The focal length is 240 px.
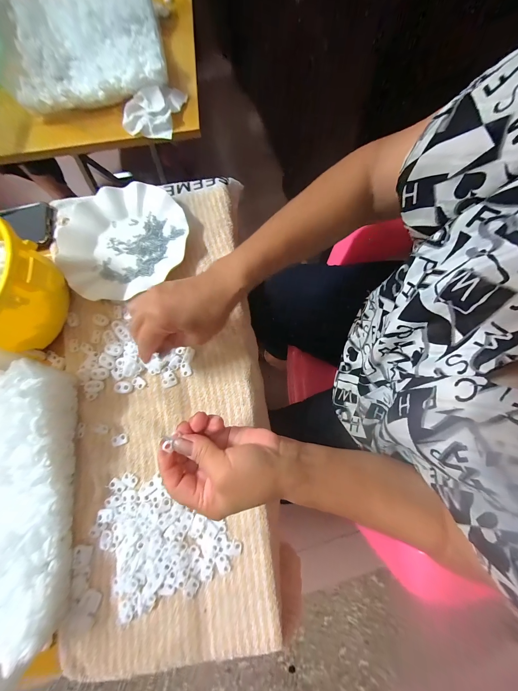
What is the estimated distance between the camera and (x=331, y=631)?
64.8 centimetres

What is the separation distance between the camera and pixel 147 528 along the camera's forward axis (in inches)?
10.61

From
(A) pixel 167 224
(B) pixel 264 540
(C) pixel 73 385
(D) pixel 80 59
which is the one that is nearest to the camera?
(B) pixel 264 540

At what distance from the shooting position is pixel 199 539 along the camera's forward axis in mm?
268

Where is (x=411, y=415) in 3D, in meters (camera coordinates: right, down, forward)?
(0.129, 0.059, 0.204)

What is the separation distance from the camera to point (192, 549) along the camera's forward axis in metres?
0.27

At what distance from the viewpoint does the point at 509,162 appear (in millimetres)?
160

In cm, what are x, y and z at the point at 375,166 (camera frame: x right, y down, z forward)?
(11.3, -17.5, 23.6)

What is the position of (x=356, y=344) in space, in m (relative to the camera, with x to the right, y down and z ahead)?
(0.134, -0.002, 0.333)

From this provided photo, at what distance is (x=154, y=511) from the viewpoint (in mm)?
274

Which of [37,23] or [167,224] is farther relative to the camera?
[37,23]

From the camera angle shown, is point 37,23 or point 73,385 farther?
point 37,23

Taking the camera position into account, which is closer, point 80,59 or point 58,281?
point 58,281

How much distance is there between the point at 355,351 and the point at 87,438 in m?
0.36

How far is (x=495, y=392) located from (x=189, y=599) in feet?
1.13

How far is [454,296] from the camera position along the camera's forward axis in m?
0.17

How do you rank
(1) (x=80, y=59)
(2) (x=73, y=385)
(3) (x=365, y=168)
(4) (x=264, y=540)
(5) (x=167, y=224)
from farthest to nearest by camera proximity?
(1) (x=80, y=59), (5) (x=167, y=224), (2) (x=73, y=385), (4) (x=264, y=540), (3) (x=365, y=168)

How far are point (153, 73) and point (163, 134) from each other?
0.10m

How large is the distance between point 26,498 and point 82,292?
244mm

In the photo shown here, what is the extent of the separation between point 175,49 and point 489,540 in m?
0.87

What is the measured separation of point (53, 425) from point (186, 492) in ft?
0.56

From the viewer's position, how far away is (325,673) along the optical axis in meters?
0.62

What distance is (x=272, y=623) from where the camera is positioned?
25.1 centimetres
